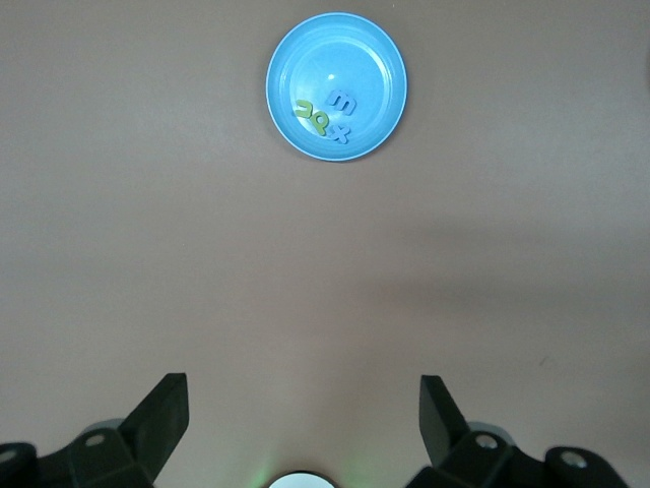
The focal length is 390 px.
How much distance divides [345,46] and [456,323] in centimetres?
45.6

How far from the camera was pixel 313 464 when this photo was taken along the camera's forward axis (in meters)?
0.695

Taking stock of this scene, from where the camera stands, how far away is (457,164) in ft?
1.940

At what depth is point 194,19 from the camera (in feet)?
1.842

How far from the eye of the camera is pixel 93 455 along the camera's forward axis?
0.322 ft

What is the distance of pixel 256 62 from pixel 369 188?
0.247 meters

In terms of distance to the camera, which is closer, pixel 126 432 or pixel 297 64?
pixel 126 432

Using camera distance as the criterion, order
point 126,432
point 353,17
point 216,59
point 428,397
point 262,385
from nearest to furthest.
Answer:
point 126,432 < point 428,397 < point 353,17 < point 216,59 < point 262,385

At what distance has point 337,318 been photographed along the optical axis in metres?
0.642

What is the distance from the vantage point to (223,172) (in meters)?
0.602

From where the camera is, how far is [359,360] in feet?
2.147

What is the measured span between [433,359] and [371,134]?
1.229 feet

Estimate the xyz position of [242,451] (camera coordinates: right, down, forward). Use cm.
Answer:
(-15.3, 36.1, 69.4)

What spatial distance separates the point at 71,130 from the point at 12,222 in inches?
7.12

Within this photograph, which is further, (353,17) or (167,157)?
(167,157)

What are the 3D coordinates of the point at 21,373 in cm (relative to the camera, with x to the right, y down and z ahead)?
(-53.0, 21.7, 67.6)

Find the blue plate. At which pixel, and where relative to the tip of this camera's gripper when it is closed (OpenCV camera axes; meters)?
(362, 56), offset (0.059, -0.336, 0.394)

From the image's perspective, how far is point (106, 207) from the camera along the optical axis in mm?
617
